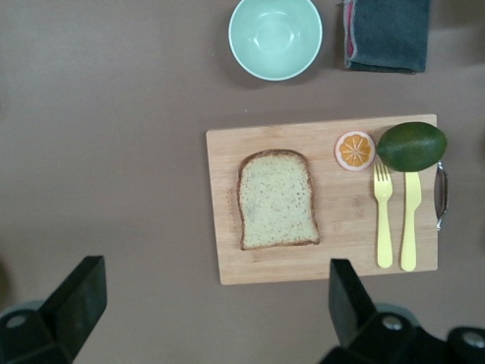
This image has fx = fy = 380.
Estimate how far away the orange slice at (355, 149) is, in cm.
55.5
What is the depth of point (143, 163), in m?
0.571
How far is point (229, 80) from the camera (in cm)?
55.1
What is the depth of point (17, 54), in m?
0.554
